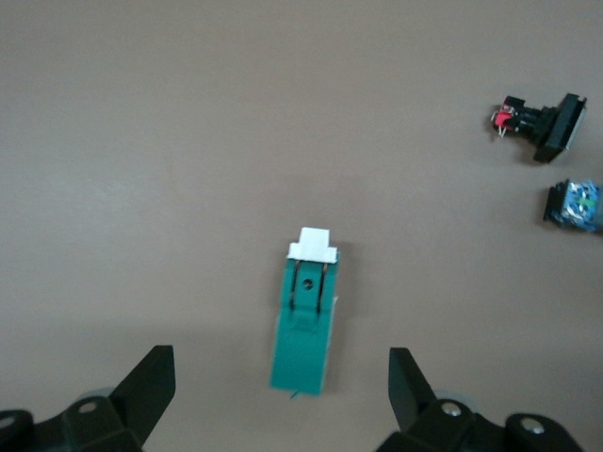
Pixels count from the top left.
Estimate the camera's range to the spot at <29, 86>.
That's 38.2 centimeters.
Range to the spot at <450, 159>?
I'd estimate 33.9 centimeters.
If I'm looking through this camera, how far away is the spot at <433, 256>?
33.0 centimeters, roughly.
